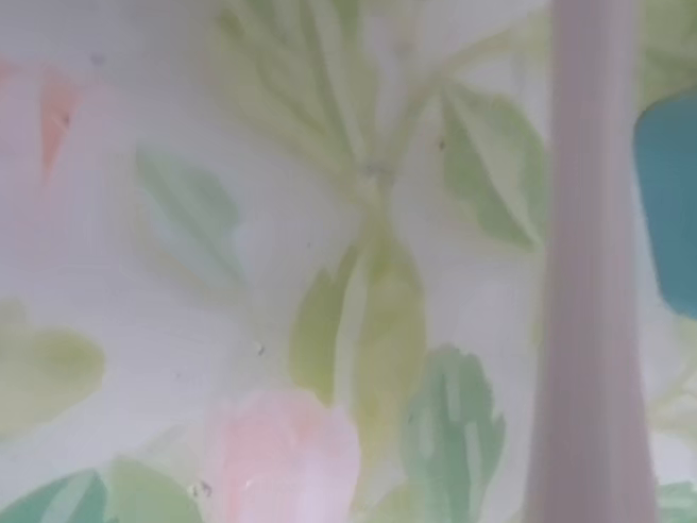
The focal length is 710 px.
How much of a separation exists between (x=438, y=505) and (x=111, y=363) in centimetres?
7.0

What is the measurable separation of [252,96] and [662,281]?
9.4cm

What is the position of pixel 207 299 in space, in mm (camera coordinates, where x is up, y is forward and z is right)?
(-8, 155, -24)

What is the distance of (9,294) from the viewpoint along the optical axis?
15.3 cm

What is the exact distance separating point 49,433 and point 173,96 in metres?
0.063

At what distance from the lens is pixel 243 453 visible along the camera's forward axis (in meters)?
0.159

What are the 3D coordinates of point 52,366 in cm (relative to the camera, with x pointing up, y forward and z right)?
(-1.9, 15.4, -5.0)

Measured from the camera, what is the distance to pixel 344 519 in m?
0.163

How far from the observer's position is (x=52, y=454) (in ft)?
0.514

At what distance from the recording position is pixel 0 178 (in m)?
0.150

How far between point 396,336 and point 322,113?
0.044 m

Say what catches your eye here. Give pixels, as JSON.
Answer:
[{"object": "white toothbrush", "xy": [589, 407]}]

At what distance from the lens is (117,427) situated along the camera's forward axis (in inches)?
6.17

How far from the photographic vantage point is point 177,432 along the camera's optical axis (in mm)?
157

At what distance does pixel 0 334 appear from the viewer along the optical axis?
153 mm
